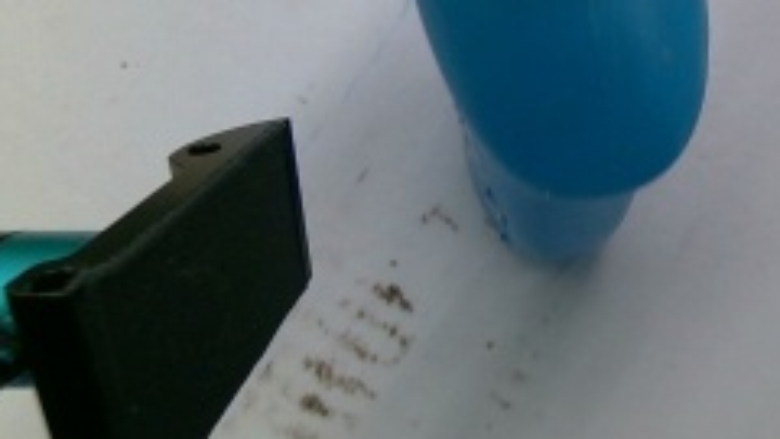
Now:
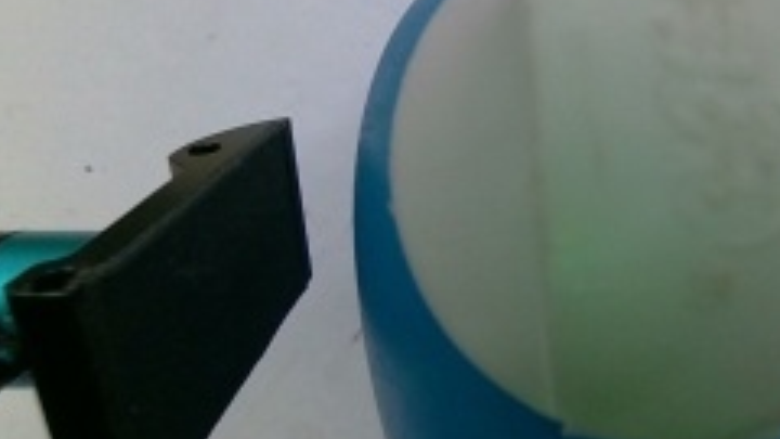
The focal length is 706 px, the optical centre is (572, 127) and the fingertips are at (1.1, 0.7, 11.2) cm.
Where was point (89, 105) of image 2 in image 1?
[120, 15]
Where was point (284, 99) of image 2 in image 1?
[283, 0]
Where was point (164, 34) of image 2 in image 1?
out of view
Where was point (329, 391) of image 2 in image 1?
[344, 221]
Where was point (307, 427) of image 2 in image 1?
[329, 248]
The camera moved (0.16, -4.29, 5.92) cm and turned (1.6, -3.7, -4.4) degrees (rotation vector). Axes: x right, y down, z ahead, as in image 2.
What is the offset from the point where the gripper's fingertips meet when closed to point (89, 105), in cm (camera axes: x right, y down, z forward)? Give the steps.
In image 1: (120, 15)
Lens distortion: small
Corrected for the turn = (120, 15) rotated by (-1.6, 3.7, 4.4) degrees = (192, 8)
Shift in x = 192 - 89 = 103 px
Pixels from centre = 192 - 572 = -380 px
Depth = (focal length × move right - pixels from centre × move ahead) / shift = (706 × 0.16 - (-380) × 5.92) / 103 = (112.96 - (-2249.6)) / 103 = 2362.56 / 103 = 22.9 cm
Right of the camera = (x - centre x) × depth / focal length = (89 - 572) × 22.9 / 706 = -15.7 cm
Down from the camera = (y - centre y) × depth / focal length = (105 - 127) × 22.9 / 706 = -0.7 cm
From the fingertips = (right, down, depth) - fingertips = (-15.7, -0.7, 22.9) - (1.1, 0.7, 11.2) = (-16.8, -1.4, 11.7) cm
Is that point where the fingertips would close? no
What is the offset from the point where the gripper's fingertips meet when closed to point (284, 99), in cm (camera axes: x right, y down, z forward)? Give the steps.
In image 1: (283, 0)
Lens distortion: small
Corrected for the turn = (283, 0) rotated by (-1.6, 3.7, 4.4) degrees = (346, 4)
Shift in y = 4 - 99 = -95 px
Pixels from centre = 4 - 127 = -123 px
Depth = (focal length × move down - pixels from centre × move ahead) / shift = (706 × (-4.29) - (-123) × 5.92) / (-95) = (-3028.74 - (-728.16)) / (-95) = -2300.58 / (-95) = 24.2 cm
Right of the camera = (x - centre x) × depth / focal length = (284 - 572) × 24.2 / 706 = -9.9 cm
Down from the camera = (y - centre y) × depth / focal length = (99 - 127) × 24.2 / 706 = -1.0 cm
From the fingertips = (right, down, depth) - fingertips = (-9.9, -1.0, 24.2) - (1.1, 0.7, 11.2) = (-11.0, -1.7, 13.0) cm
Is that point where the fingertips would close? no
